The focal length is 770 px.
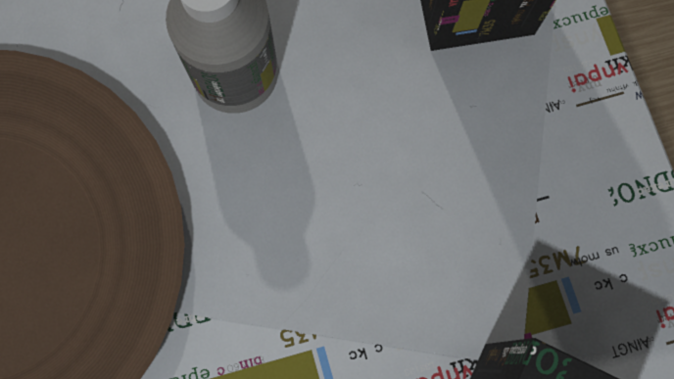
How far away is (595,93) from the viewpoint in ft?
1.655

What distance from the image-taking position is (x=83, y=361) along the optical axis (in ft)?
1.487

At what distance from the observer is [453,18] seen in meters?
0.463

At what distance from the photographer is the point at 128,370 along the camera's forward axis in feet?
1.465

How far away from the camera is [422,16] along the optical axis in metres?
0.515

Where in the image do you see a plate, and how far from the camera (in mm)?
(9,248), 474 mm

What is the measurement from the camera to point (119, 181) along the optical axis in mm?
477

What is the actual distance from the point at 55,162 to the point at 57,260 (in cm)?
6.4

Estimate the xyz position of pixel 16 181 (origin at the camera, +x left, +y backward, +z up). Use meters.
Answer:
(0.204, -0.483, 0.005)

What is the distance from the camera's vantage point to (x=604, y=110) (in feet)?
1.647

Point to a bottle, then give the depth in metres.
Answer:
[222, 35], 0.405 metres

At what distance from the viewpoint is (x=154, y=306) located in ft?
1.495

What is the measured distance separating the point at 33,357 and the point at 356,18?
0.971ft

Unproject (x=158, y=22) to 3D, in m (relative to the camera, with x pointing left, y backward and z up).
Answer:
(0.119, -0.512, 0.112)

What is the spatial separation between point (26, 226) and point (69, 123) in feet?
0.229
